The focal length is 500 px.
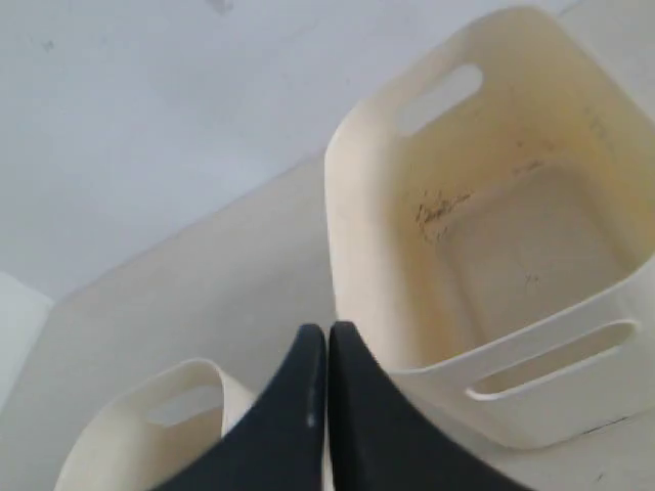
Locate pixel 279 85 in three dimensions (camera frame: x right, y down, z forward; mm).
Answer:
(-59, -178, 644)

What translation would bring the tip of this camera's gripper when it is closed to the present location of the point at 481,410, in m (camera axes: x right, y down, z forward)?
(0.082, 0.065, 0.146)

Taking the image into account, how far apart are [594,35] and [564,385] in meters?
0.389

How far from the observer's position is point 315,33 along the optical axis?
58.8cm

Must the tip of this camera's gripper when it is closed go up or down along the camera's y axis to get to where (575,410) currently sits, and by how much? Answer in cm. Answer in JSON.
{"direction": "down", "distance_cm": 6.9}

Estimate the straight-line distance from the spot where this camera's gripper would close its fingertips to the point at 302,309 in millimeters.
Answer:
429

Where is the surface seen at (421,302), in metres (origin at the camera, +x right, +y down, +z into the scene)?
(0.079, 0.064, 0.419)

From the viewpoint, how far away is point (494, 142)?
43.3cm

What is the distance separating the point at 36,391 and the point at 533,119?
0.878 m

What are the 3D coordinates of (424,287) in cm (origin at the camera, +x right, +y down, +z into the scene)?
(8.5, 5.4, 43.4)

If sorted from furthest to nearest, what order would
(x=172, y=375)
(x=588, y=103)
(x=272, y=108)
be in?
(x=272, y=108)
(x=172, y=375)
(x=588, y=103)

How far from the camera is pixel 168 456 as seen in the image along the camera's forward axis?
43.4 cm

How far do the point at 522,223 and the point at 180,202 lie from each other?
22.22 inches

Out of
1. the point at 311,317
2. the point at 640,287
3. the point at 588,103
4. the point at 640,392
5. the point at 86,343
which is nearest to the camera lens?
the point at 640,287

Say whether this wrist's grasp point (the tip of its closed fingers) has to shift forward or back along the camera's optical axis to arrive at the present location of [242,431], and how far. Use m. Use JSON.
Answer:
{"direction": "back", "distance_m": 0.048}

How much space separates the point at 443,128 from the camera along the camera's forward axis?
42.5 centimetres

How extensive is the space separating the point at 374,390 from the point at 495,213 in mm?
388

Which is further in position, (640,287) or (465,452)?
(640,287)

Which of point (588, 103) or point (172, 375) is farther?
point (172, 375)

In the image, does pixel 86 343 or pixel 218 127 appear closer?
pixel 218 127

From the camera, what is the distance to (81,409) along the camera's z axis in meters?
0.726

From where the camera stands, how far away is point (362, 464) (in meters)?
0.065

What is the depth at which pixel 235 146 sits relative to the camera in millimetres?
725

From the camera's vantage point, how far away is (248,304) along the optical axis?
2.024 feet

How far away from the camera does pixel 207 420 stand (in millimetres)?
411

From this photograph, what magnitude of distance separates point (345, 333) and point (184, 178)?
2.333 feet

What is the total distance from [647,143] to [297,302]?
1.262ft
